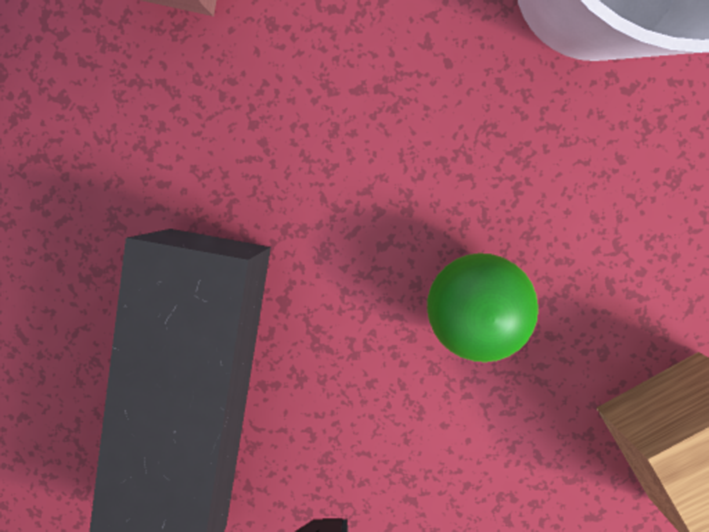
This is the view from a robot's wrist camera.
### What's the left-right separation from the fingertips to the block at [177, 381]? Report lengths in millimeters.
left: 107 mm

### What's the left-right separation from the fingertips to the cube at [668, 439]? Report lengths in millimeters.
right: 59 mm

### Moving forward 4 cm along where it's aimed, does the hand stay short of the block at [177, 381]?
yes

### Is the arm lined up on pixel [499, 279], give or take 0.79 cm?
no

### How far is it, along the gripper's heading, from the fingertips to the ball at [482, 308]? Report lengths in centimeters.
10.7 cm

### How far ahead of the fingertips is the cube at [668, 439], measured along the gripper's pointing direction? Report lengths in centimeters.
10.2 cm

